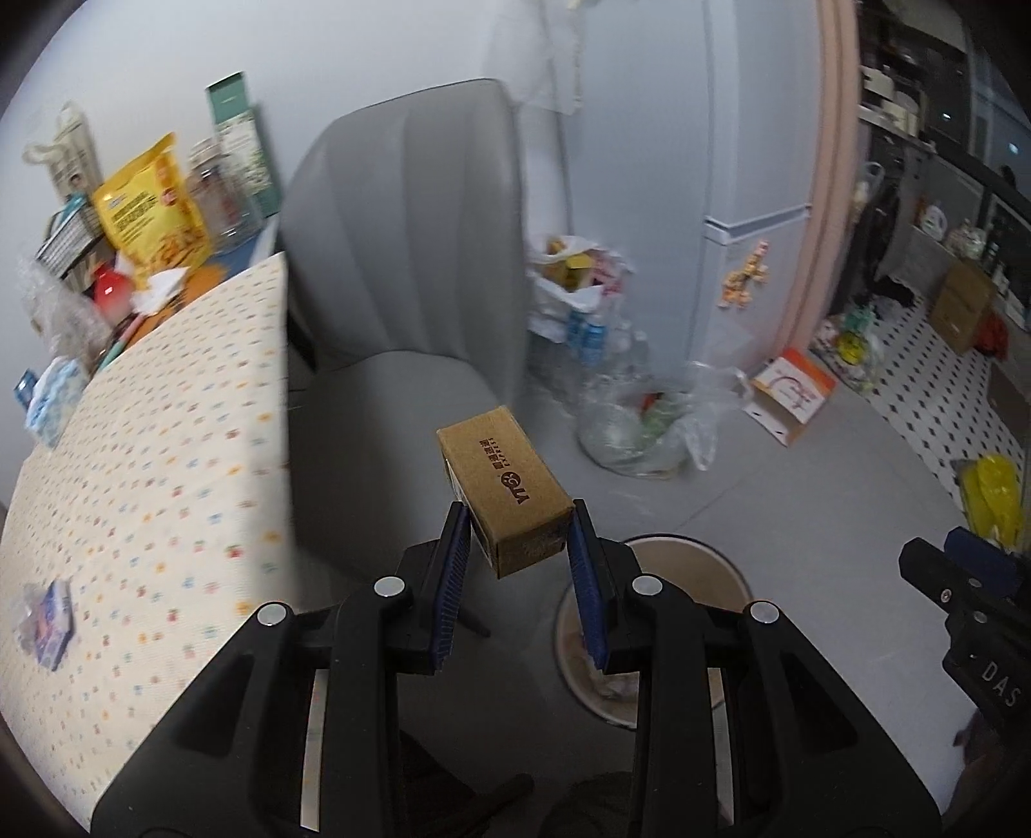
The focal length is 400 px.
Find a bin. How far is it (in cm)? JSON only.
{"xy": [729, 581], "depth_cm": 41.1}
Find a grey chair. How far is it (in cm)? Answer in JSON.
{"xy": [400, 271], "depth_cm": 63.4}
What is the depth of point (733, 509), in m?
0.878
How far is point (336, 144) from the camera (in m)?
0.531
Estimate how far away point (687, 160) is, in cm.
61.3
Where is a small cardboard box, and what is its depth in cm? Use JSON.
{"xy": [504, 488], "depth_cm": 11.6}
